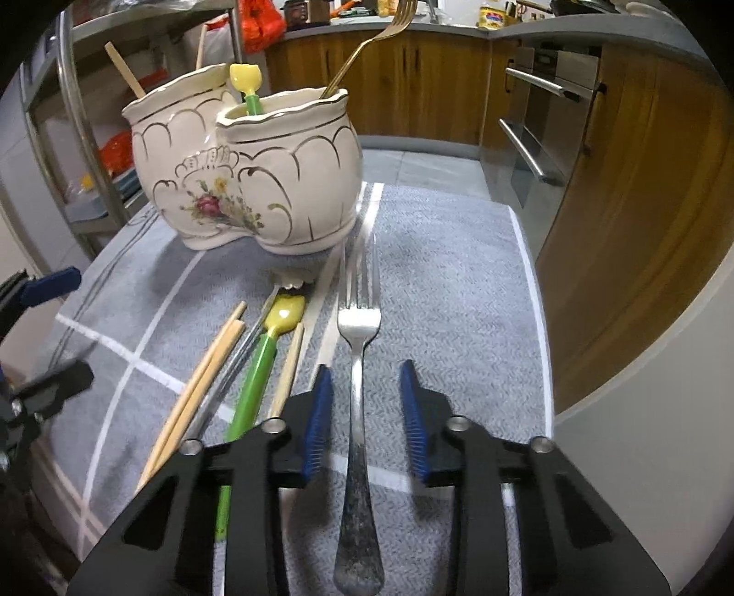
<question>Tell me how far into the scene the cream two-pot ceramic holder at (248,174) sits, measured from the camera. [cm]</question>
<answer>13</answer>
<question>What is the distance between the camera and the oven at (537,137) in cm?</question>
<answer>56</answer>
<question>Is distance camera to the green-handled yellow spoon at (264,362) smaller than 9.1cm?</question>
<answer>no</answer>
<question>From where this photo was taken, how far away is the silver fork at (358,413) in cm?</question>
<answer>12</answer>
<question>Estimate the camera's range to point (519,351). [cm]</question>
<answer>13</answer>
